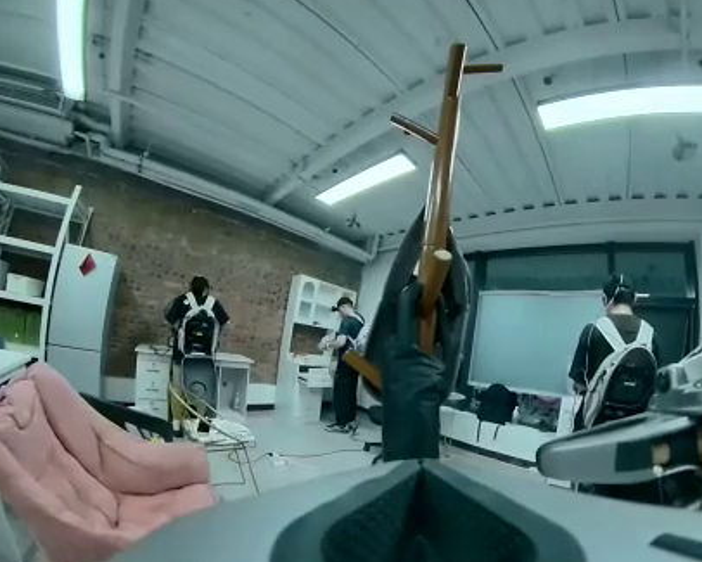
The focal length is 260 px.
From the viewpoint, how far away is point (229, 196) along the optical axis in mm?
2993

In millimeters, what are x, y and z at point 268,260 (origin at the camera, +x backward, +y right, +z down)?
(-3583, -1093, -289)

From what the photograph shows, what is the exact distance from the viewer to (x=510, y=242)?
279.6 cm

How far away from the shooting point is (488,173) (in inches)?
89.51

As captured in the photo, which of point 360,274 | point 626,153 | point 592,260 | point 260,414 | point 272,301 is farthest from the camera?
point 360,274

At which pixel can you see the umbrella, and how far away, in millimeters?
(412,379), 232 millimeters

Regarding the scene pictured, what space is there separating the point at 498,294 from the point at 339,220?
2.484 metres

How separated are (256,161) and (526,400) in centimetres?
406.8

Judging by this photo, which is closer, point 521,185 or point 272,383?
point 521,185

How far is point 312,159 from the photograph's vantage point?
260.3 centimetres

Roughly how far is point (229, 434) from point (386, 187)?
2.748 metres

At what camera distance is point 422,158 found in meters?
2.364

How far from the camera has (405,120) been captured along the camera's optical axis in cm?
40.2

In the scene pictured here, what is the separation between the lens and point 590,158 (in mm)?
1569

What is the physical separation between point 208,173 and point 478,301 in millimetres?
3773

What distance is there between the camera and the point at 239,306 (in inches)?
129.04

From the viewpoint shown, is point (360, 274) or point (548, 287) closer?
point (548, 287)

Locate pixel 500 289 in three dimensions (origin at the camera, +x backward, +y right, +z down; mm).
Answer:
(-2959, 1879, 54)
